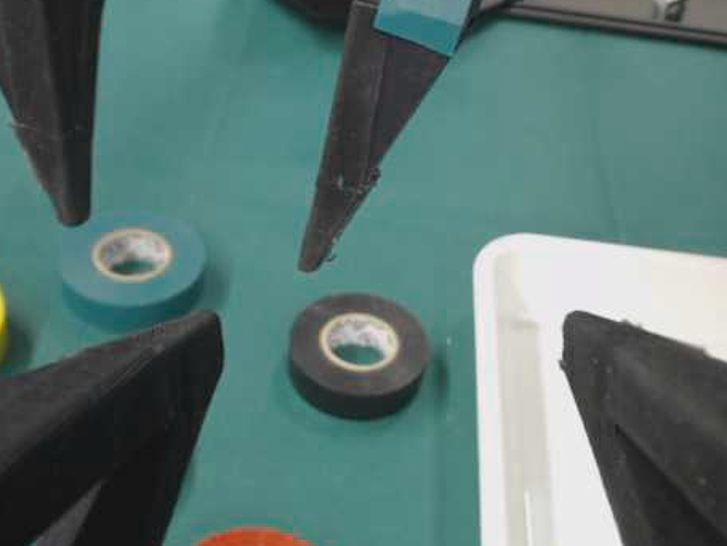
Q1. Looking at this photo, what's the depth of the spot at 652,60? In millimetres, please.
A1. about 757 millimeters

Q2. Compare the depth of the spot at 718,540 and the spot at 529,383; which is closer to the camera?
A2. the spot at 718,540

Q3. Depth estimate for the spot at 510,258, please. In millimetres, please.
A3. about 510 millimeters

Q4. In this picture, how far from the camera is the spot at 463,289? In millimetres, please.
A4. about 547 millimeters

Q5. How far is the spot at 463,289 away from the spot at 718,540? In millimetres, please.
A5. about 434 millimeters

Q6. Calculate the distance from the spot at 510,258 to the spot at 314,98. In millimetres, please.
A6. about 212 millimeters

